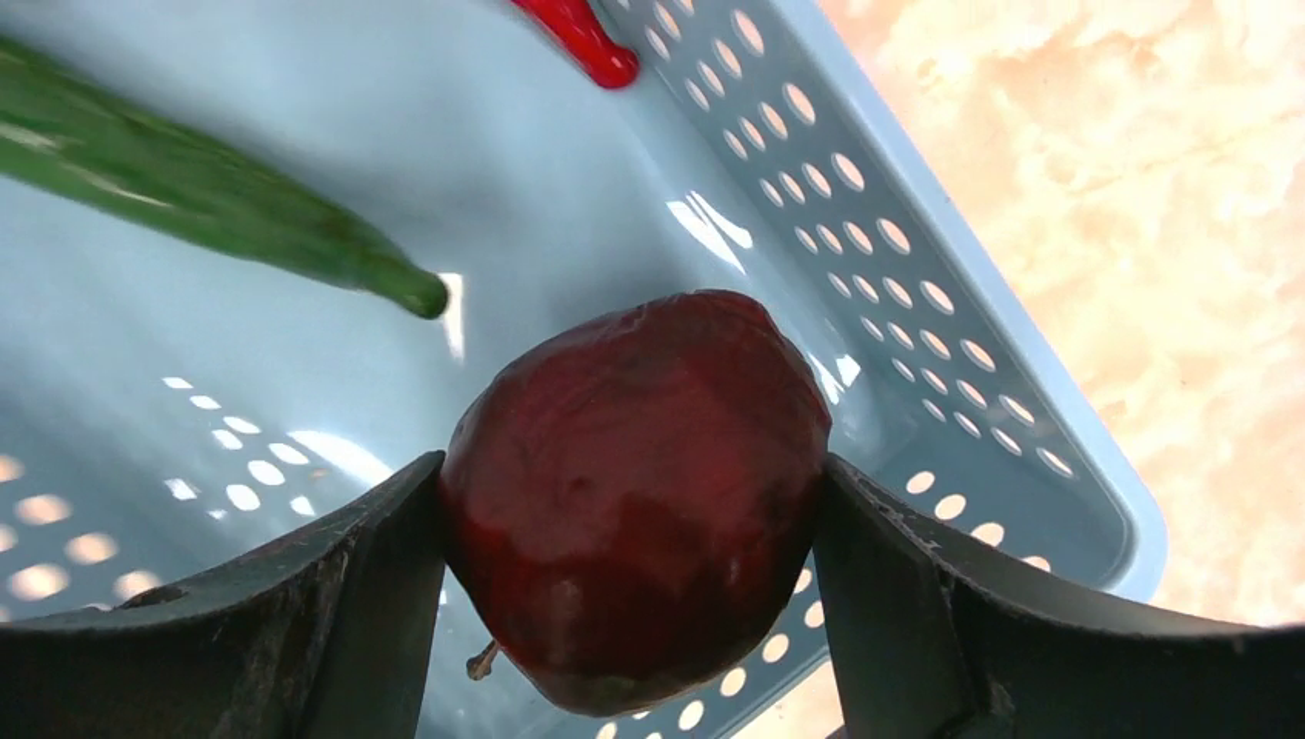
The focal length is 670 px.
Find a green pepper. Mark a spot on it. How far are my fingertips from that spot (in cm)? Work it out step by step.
Where the fingertips would meet: at (635, 466), depth: about 14.9 cm
Green pepper: at (93, 150), depth: about 15.2 cm
Ahead = object depth - fingertip depth = 15.2 - 14.9 = 0.3 cm
Right of the fingertips: about -12.6 cm
Down from the fingertips: about -7.2 cm
Distance = sqrt(ahead^2 + right^2 + down^2) = sqrt(0.3^2 + (-12.6)^2 + (-7.2)^2) = 14.5 cm
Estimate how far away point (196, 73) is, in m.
0.168
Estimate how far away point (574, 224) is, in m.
0.184
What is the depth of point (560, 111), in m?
0.177
